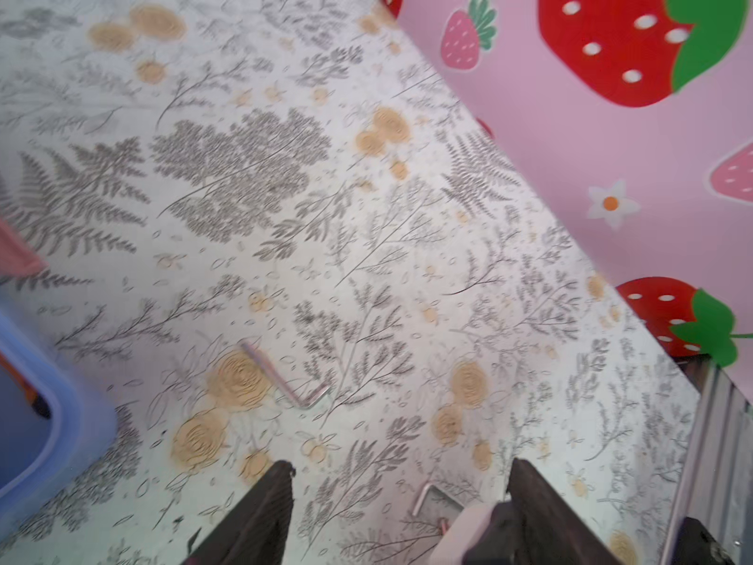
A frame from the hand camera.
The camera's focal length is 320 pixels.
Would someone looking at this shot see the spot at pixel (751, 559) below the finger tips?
Yes.

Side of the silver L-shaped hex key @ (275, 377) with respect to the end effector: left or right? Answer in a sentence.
The silver L-shaped hex key @ (275, 377) lies to the gripper's left.

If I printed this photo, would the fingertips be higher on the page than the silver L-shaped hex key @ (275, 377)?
No.

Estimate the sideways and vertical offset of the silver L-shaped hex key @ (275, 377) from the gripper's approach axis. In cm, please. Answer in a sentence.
The alignment correction needed for the silver L-shaped hex key @ (275, 377) in the gripper's frame is 8.9 cm left and 6.2 cm down.

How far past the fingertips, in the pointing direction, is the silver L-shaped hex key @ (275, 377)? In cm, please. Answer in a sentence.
The approach-axis offset between the TCP and the silver L-shaped hex key @ (275, 377) is 11.7 cm.

